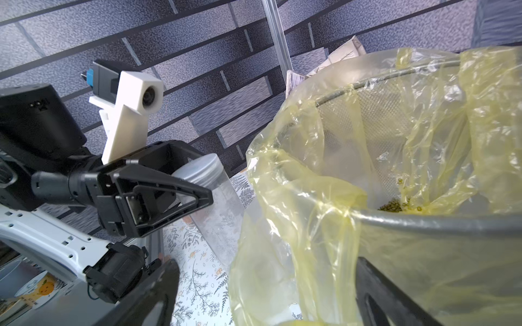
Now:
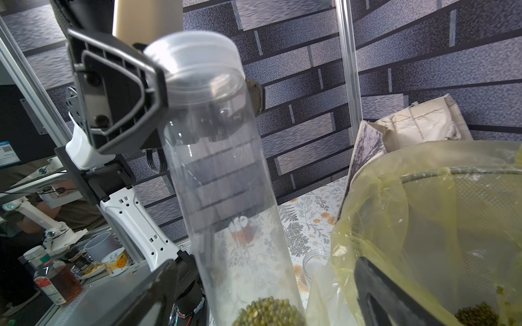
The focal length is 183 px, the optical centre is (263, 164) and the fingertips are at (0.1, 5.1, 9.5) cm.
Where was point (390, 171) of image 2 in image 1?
[306, 97]
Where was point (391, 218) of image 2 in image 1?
[308, 134]
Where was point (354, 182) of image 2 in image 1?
[277, 114]
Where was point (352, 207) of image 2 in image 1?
[272, 131]
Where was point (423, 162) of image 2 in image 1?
[331, 84]
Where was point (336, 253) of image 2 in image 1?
[249, 166]
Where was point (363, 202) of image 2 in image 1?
[282, 126]
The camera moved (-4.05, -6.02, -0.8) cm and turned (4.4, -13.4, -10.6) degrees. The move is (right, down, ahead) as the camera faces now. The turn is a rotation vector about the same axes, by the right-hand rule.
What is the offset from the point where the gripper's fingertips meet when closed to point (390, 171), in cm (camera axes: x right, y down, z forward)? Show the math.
Same point in image 1: (306, 97)
Lens distortion: small, but non-square pixels can throw off triangulation
Depth ≈ 25.3 cm
Right of the camera ≈ 17.6 cm
Down from the camera ≈ 0.8 cm
From the fingertips = (right, down, depth) - fingertips = (17.6, 0.8, 25.3) - (0.1, 5.1, 9.5) = (17.5, -4.3, 15.8) cm
Is that point where the fingertips would close? no
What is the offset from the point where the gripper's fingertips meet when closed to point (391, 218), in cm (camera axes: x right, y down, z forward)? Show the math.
Same point in image 1: (308, 134)
Lens distortion: small, but non-square pixels can throw off triangulation
Depth ≈ 21.8 cm
Right of the camera ≈ 15.3 cm
Down from the camera ≈ 6.0 cm
From the fingertips = (right, down, depth) - fingertips = (15.3, 6.0, 21.8) - (0.1, 5.1, 9.5) = (15.2, 0.9, 12.3) cm
Is that point where the fingertips would close? no
